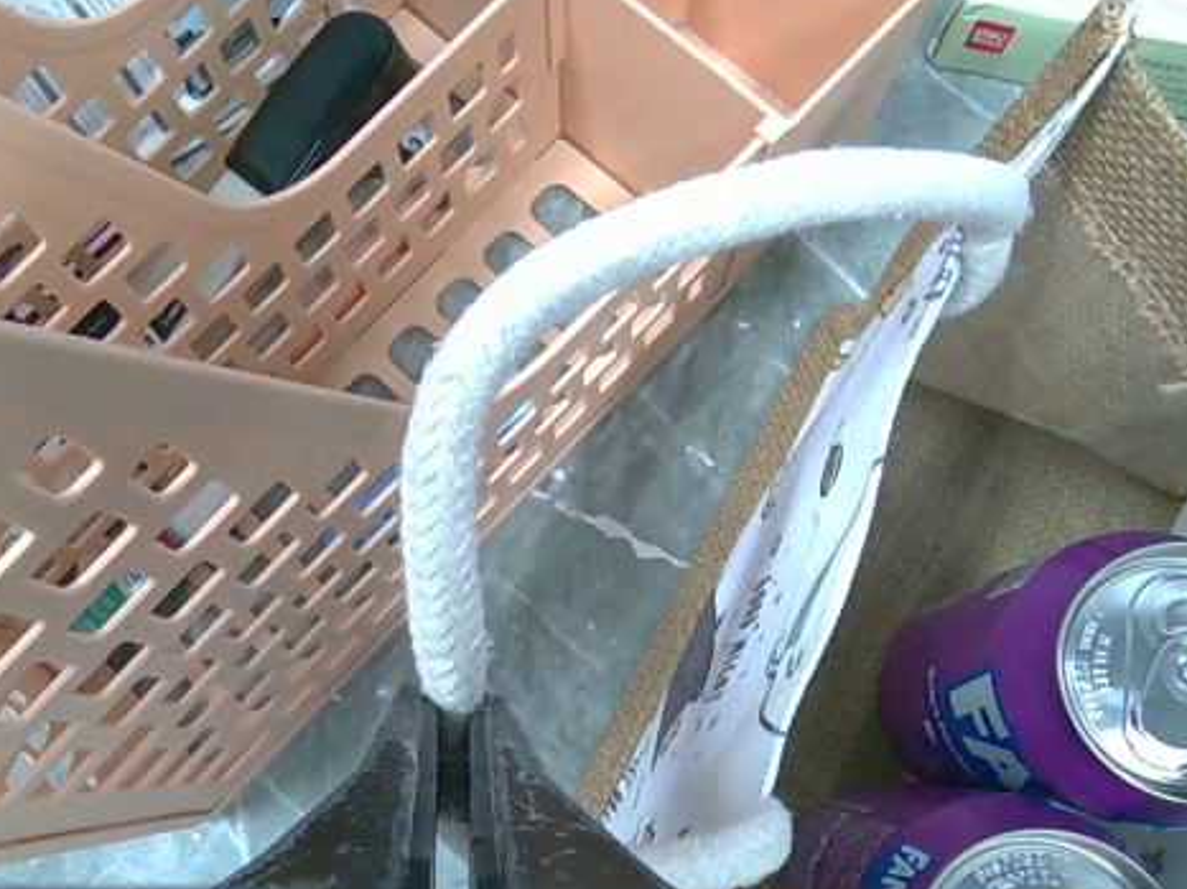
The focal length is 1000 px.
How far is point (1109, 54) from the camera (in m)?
0.177
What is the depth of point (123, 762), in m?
0.235
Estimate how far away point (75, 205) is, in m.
0.208
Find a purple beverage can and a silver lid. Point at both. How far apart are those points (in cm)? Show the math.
Purple beverage can: at (1111, 678), depth ≈ 20.3 cm
Silver lid: at (1172, 671), depth ≈ 20.2 cm
Gap in the image plane ≈ 1.2 cm
Depth gap = 20.3 − 20.2 = 0.1 cm
Distance = √(gap in the image plane² + depth gap²) = √(1.2² + 0.1²) = 1.2 cm
